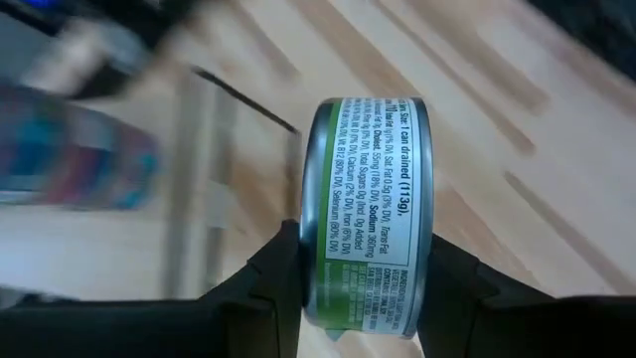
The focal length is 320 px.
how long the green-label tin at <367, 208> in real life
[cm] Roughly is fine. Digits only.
7
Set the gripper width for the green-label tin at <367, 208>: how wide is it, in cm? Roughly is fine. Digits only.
3
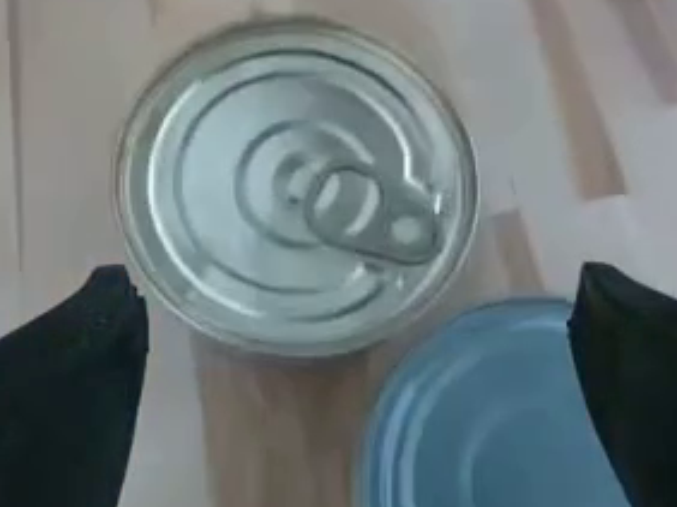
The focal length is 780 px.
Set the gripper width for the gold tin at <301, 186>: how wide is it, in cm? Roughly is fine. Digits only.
8
